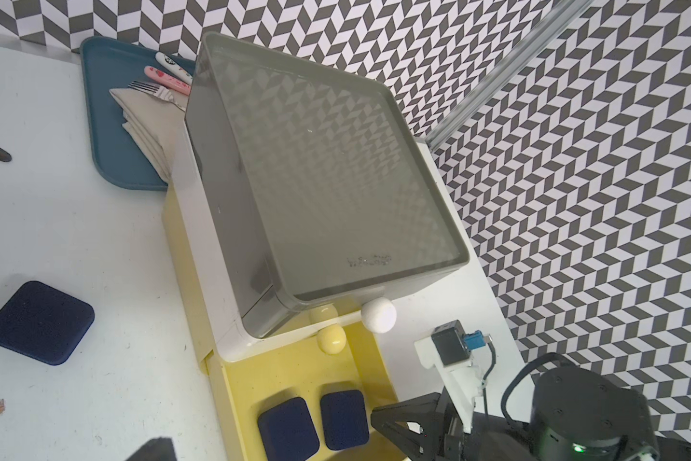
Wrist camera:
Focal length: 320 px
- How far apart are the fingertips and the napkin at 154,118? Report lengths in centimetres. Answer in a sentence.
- The Euclidean distance from the gripper fingertips to the napkin at 154,118 is 42.8 cm.
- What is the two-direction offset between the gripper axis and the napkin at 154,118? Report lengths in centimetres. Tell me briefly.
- Move 19.7 cm to the left and 5.4 cm up.
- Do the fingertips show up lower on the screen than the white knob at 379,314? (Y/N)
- Y.
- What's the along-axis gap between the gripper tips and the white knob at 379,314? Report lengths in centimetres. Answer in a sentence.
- The fingertips would draw even with the white knob at 379,314 after a forward move of 15.7 cm.
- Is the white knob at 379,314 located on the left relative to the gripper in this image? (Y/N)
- N
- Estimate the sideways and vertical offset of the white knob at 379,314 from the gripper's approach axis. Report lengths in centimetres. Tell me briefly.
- You'd move 5.5 cm to the right and 6.8 cm down.
